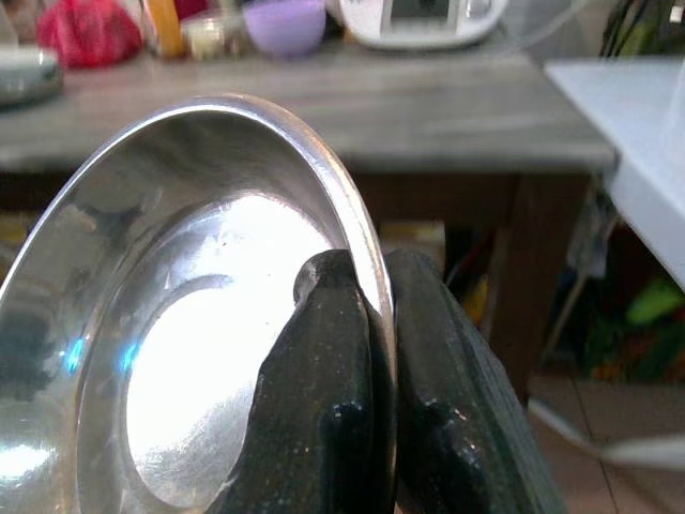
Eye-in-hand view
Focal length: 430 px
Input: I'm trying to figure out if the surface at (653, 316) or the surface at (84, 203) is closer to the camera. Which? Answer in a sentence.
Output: Of the surface at (653, 316) and the surface at (84, 203), the lower depth value goes to the surface at (84, 203).
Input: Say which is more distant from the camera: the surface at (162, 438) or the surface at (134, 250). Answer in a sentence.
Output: Of the pair the surface at (162, 438) and the surface at (134, 250), the one farther out is the surface at (134, 250).
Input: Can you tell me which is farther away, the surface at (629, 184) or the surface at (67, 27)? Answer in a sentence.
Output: Between the surface at (629, 184) and the surface at (67, 27), the object deeper in the scene is the surface at (67, 27).
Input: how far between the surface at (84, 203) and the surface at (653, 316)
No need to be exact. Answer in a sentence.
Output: From the surface at (84, 203) to the surface at (653, 316) it is 96 cm.
